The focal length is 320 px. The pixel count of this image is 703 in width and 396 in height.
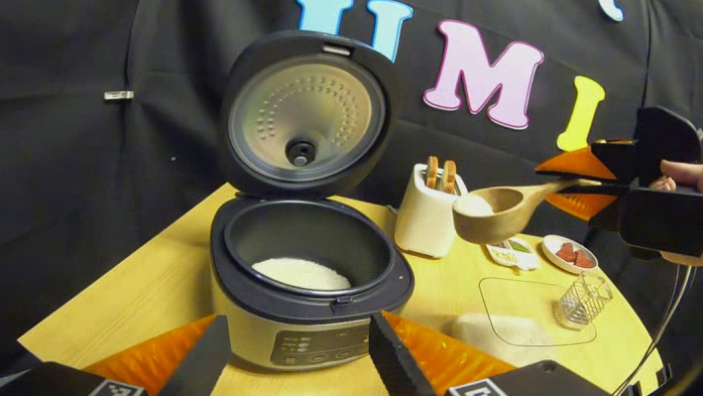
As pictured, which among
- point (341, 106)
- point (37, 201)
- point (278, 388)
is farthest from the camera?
point (37, 201)

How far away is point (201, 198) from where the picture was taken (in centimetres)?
95.4

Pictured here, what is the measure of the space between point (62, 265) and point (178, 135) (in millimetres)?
594

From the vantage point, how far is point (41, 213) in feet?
1.700

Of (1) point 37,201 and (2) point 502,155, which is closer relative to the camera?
(1) point 37,201

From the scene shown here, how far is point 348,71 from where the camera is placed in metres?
0.340

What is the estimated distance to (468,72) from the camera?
2.697 ft

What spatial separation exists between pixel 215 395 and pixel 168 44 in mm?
998

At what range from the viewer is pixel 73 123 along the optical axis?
57.4cm

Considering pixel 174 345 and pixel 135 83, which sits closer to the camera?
pixel 174 345

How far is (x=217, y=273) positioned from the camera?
0.925 ft

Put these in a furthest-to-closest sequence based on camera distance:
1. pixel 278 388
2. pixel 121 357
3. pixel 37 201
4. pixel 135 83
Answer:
pixel 135 83, pixel 37 201, pixel 278 388, pixel 121 357

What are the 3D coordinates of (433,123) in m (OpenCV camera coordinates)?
(0.244, -0.239, 0.878)

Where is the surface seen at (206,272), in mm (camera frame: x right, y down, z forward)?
(-224, 138, 452)

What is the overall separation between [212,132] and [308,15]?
492 millimetres

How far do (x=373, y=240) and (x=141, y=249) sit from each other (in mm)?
385

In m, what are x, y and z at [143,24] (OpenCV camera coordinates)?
(-0.610, -0.594, 0.665)

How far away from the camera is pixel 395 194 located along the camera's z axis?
0.950 m

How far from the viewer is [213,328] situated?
0.126 metres

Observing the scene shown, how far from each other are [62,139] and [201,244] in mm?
535

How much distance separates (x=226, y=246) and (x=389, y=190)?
27.03 inches

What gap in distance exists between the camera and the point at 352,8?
0.755m

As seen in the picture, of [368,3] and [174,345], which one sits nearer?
[174,345]
